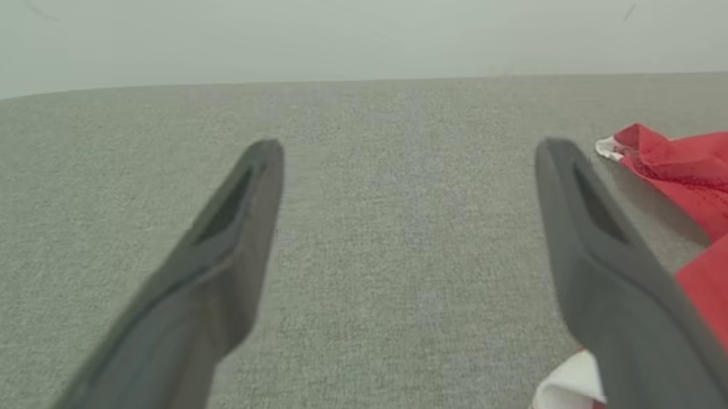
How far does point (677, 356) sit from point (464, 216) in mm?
249

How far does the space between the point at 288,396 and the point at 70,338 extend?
0.326ft

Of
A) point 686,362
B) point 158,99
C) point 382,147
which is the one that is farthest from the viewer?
point 158,99

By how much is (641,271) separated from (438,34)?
584 mm

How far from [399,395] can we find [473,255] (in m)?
0.080

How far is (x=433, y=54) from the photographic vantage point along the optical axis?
64.4cm

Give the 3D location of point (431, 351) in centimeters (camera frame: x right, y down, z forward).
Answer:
(2.7, 5.8, 25.7)

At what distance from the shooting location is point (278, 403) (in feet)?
0.798

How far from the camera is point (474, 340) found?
0.259 m

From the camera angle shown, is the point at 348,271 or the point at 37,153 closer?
the point at 348,271

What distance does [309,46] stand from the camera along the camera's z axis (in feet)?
2.095

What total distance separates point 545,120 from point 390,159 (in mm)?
111

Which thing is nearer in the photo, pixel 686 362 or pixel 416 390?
pixel 686 362

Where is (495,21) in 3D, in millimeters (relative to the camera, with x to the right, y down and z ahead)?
(134, -186, 627)

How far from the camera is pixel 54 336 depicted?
0.275 meters

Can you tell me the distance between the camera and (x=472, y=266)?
290 mm

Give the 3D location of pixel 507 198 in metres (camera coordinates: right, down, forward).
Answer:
(0.075, -0.003, 0.329)

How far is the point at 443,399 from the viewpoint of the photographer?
241mm

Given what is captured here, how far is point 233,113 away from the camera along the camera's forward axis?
436 mm

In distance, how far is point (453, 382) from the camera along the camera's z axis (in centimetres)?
24.5

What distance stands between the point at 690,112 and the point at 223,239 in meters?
0.402

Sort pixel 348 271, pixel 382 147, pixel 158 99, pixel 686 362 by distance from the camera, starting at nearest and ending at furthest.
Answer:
1. pixel 686 362
2. pixel 348 271
3. pixel 382 147
4. pixel 158 99

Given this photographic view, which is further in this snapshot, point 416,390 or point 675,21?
point 675,21
